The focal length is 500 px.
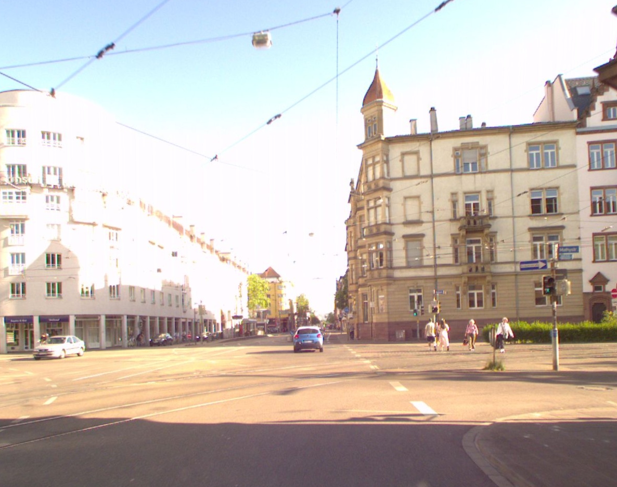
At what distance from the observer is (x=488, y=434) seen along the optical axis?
6.42m

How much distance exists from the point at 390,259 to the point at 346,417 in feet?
122

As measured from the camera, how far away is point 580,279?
41795 mm

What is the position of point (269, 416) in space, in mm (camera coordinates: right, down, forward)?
(-667, 2923, 8341)

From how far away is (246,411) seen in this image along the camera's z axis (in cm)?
878

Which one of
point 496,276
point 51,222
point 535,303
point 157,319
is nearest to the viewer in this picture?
point 496,276

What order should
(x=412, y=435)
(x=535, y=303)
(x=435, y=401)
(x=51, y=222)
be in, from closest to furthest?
(x=412, y=435) → (x=435, y=401) → (x=51, y=222) → (x=535, y=303)

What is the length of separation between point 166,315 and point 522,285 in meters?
43.9

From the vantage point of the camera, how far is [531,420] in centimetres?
742

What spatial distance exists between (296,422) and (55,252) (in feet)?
155

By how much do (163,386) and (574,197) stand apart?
40238 mm

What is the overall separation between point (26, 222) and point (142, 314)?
1538 cm

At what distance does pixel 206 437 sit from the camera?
670 cm

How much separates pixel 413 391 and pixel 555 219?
37108 millimetres

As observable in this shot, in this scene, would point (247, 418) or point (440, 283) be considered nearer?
point (247, 418)

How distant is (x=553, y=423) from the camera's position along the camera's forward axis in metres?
7.23

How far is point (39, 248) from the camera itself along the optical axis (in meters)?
47.9

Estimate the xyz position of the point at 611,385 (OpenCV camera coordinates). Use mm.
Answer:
(7307, 3384, 11792)

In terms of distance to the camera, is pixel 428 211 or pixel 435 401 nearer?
pixel 435 401

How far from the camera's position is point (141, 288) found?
5768cm

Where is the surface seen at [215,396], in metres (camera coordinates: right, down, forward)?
(-2.08, 3.37, 10.90)

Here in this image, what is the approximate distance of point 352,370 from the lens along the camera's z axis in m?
16.4

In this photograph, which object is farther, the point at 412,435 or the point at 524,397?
the point at 524,397
